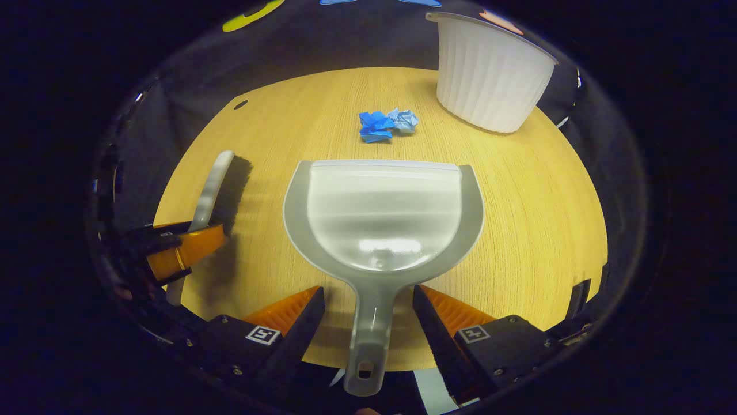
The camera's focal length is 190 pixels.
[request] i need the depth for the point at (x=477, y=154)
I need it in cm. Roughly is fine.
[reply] The point at (x=477, y=154) is at a depth of 24 cm.
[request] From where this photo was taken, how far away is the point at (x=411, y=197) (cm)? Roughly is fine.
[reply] From the lens, the point at (x=411, y=197) is about 20 cm away.
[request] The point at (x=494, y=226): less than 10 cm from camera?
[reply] No
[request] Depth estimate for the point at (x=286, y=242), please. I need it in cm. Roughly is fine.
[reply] From the lens, the point at (x=286, y=242) is about 22 cm away.
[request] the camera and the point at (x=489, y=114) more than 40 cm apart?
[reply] No
